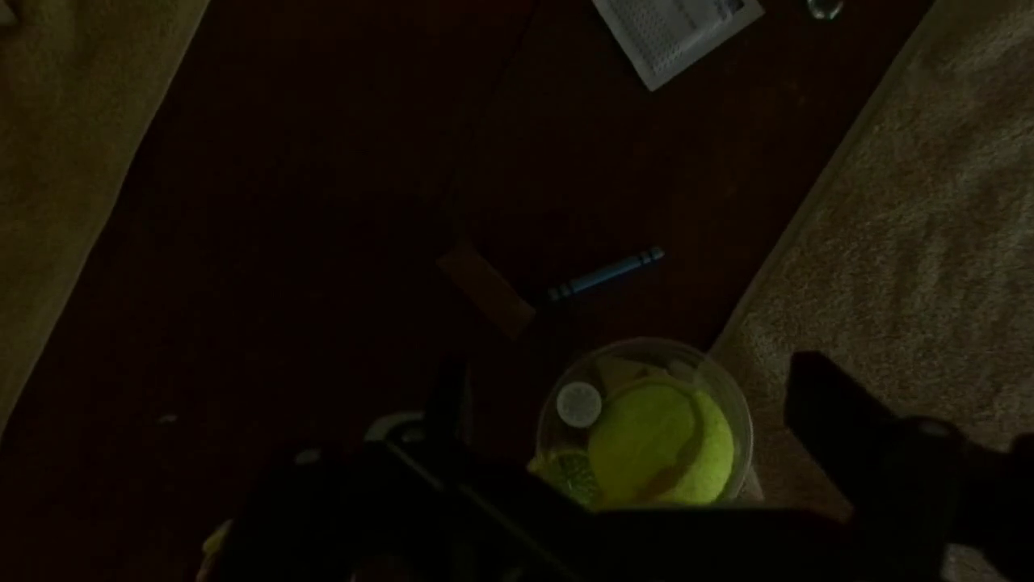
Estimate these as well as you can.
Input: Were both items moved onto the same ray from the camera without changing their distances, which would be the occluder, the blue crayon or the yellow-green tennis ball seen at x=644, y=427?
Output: The yellow-green tennis ball.
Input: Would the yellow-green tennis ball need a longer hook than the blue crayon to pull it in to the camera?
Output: No.
